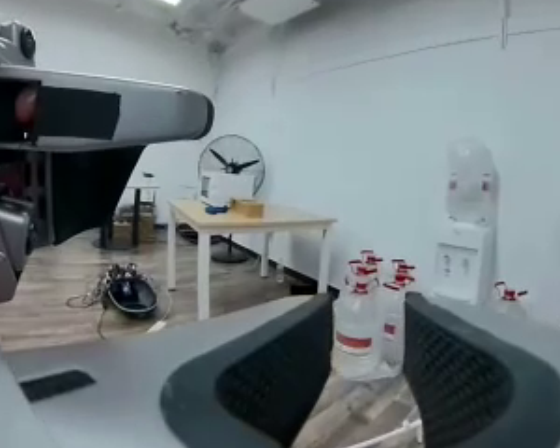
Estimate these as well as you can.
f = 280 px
**The spot at pixel column 381, row 275 and the spot at pixel column 514, row 208: which of them is farther from the lens?**
The spot at pixel column 381, row 275

**Which of the spot at pixel column 232, row 126 and the spot at pixel column 348, row 376 is at the greater distance from the camera?**
The spot at pixel column 232, row 126

**Work out whether the spot at pixel column 178, row 47 or the spot at pixel column 241, row 305 is the more distant one.**
The spot at pixel column 178, row 47

**Tell me if the spot at pixel column 391, row 260 is beyond 480 cm from the camera. True or false?**
False

